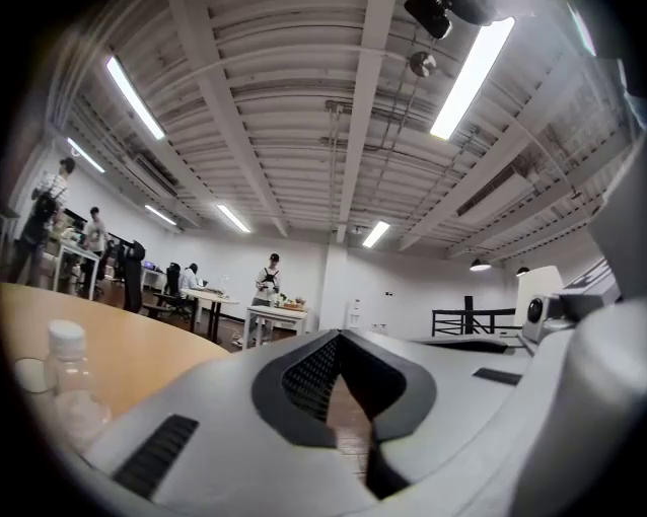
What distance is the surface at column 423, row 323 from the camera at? 11.7 ft
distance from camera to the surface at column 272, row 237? 14.1 ft
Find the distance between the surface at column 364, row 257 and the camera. 13.4 ft
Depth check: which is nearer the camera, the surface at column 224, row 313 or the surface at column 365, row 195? The surface at column 365, row 195
